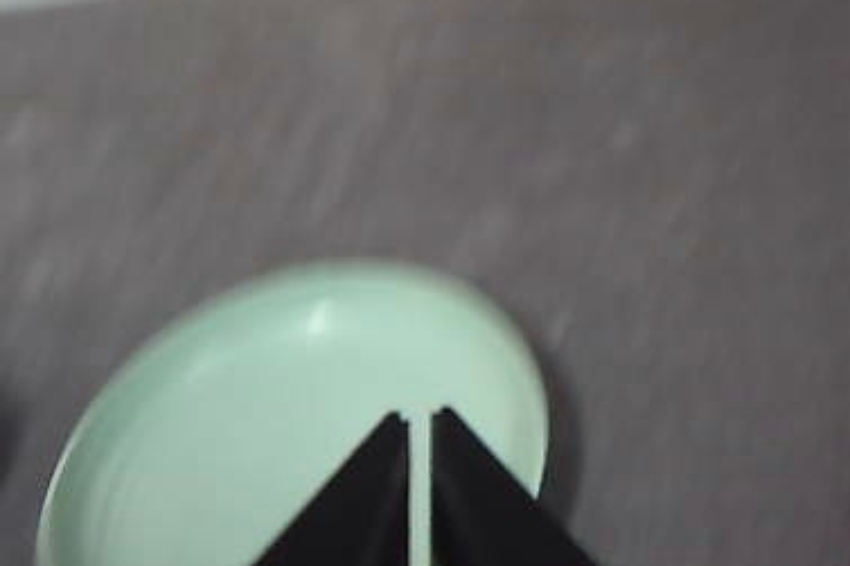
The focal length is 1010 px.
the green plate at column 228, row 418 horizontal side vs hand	left
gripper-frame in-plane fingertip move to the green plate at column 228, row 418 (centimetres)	left: 8.1; down: 17.6
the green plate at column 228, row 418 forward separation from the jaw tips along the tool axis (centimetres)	27.3
